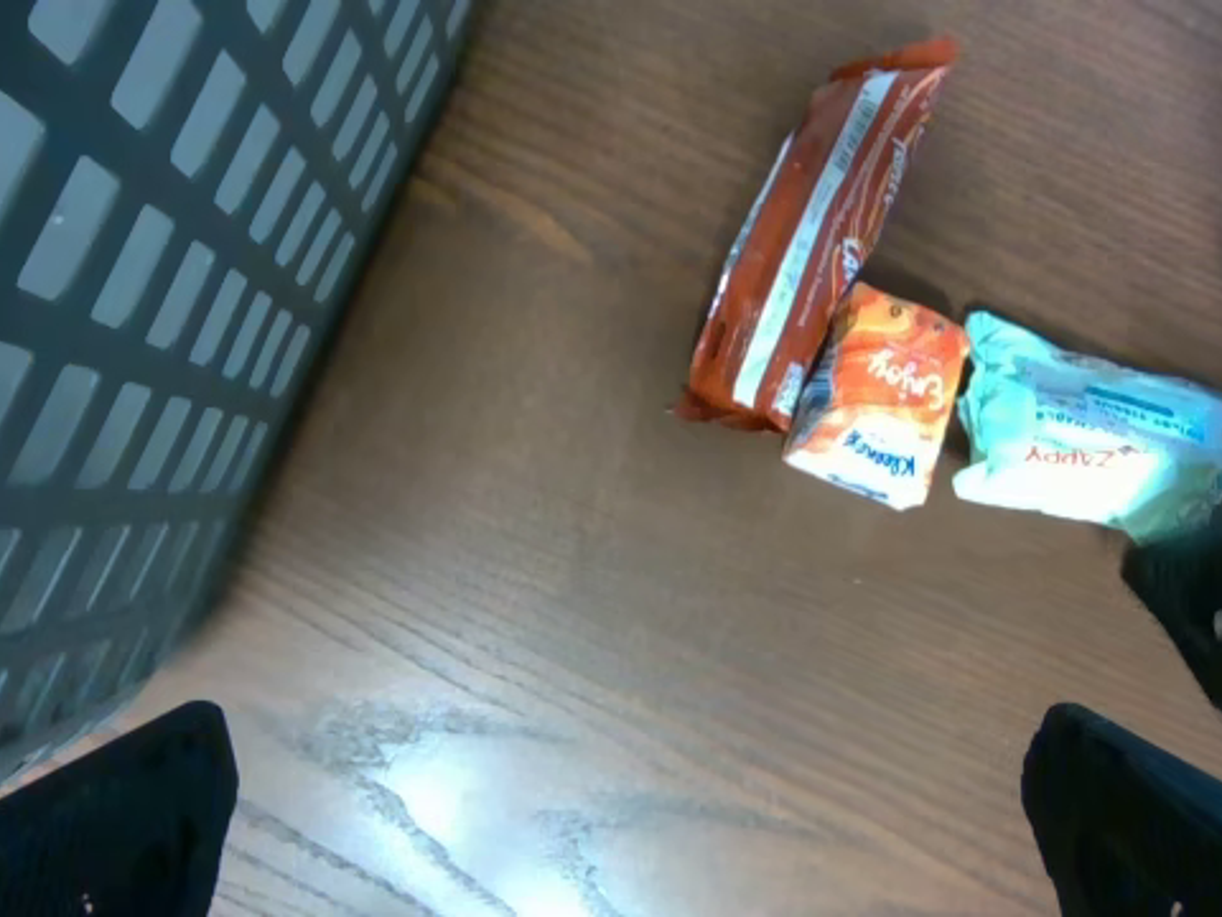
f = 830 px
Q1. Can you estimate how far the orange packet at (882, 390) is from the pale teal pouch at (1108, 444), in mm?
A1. 84 mm

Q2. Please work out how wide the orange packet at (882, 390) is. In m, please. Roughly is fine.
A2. 0.05 m

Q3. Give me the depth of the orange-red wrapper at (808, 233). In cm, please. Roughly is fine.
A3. 31 cm

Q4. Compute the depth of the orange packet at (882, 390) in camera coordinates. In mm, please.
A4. 305 mm

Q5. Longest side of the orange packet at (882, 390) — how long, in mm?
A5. 74 mm

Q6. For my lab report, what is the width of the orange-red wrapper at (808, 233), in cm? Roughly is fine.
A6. 5 cm

